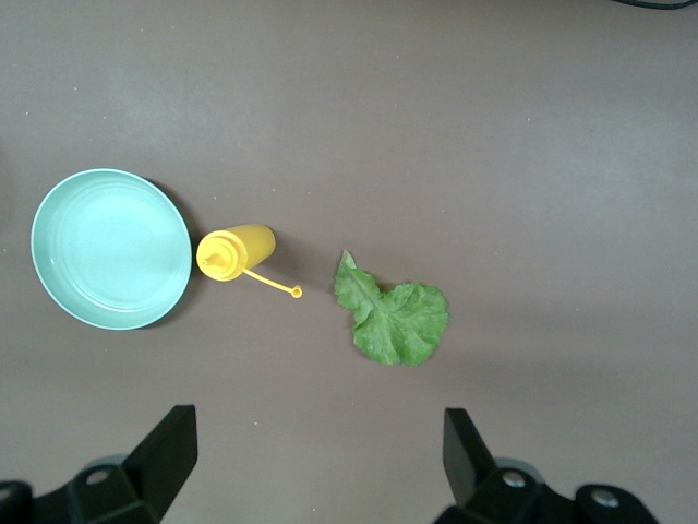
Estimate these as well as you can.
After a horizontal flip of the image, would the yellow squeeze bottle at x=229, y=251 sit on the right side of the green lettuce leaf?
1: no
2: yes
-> 2
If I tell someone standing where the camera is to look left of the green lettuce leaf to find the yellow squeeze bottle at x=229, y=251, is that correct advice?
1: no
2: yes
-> 2
